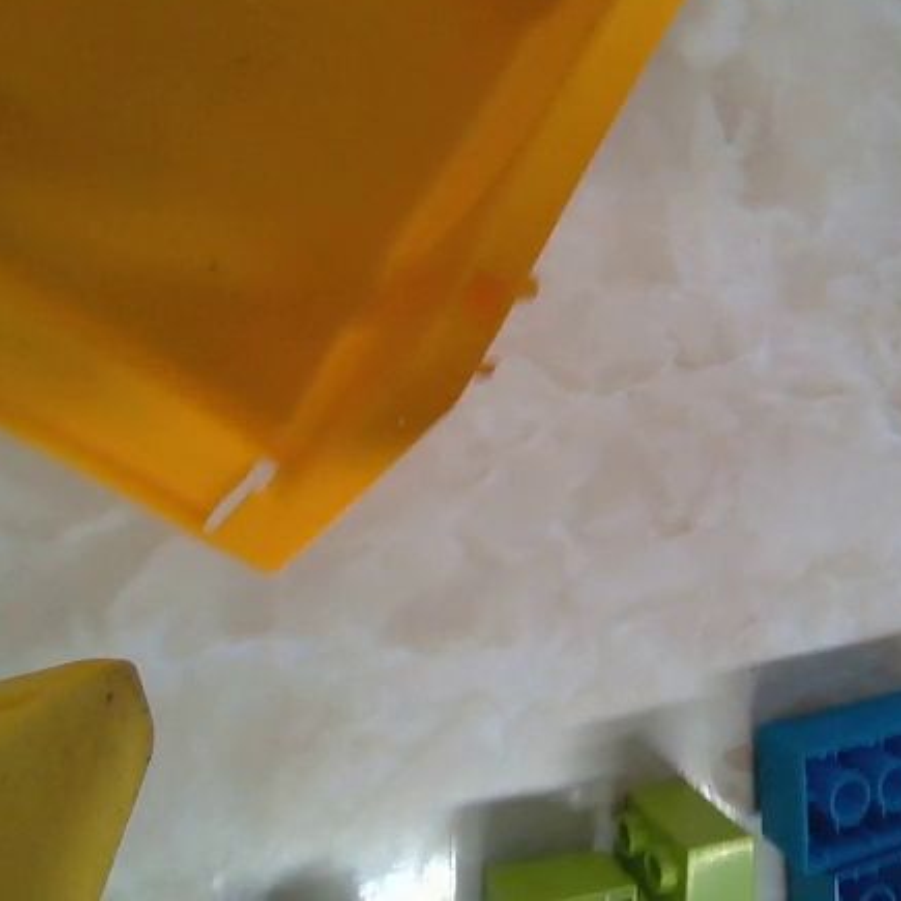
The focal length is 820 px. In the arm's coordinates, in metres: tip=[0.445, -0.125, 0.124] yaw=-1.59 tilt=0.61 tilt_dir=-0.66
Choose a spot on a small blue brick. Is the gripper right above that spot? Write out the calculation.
Small blue brick: pixel (854, 777)
Where the gripper would land: (377, 565)
Error right in the image: about 0.121 m
Error up in the image: about -0.060 m
Image right, in the arm's axes = (cos(yaw), sin(yaw)) = (cos(-1.59), sin(-1.59)) = (-0.019, -1.000)
Image up, in the arm's axes = (-sin(yaw), cos(yaw)) = (1.000, -0.019)
Move = error right * image right + error up * image up = 0.121 * (-0.019, -1.000) + (-0.060) * (1.000, -0.019) = (-0.062, -0.120) m
Goal = tip + move = (0.445, -0.125) + (-0.062, -0.120) = (0.383, -0.245) m
Distance to move = sqrt((-0.062)^2 + (-0.120)^2) = 0.135 m
Lined up (within 0.02 m)? 0.135 >= 0.02, so no
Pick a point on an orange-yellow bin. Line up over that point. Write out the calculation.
Orange-yellow bin: pixel (241, 164)
Where the gripper would land: (377, 565)
Error right in the image: about -0.032 m
Error up in the image: about 0.089 m
Image right, in the arm's axes = (cos(yaw), sin(yaw)) = (cos(-1.59), sin(-1.59)) = (-0.019, -1.000)
Image up, in the arm's axes = (-sin(yaw), cos(yaw)) = (1.000, -0.019)
Move = error right * image right + error up * image up = -0.032 * (-0.019, -1.000) + 0.089 * (1.000, -0.019) = (0.090, 0.030) m
Goal = tip + move = (0.445, -0.125) + (0.090, 0.030) = (0.535, -0.095) m
Distance to move = sqrt(0.090^2 + 0.030^2) = 0.095 m
Lined up already (within 0.02 m)? 0.095 >= 0.02, so no
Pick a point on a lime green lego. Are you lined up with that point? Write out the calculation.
Lime green lego: pixel (682, 850)
Where the gripper would land: (377, 565)
Error right in the image: about 0.066 m
Error up in the image: about -0.067 m
Image right, in the arm's axes = (cos(yaw), sin(yaw)) = (cos(-1.59), sin(-1.59)) = (-0.019, -1.000)
Image up, in the arm's axes = (-sin(yaw), cos(yaw)) = (1.000, -0.019)
Move = error right * image right + error up * image up = 0.066 * (-0.019, -1.000) + (-0.067) * (1.000, -0.019) = (-0.068, -0.065) m
Goal = tip + move = (0.445, -0.125) + (-0.068, -0.065) = (0.377, -0.190) m
Distance to move = sqrt((-0.068)^2 + (-0.065)^2) = 0.094 m
Lined up (within 0.02 m)? 0.094 >= 0.02, so no
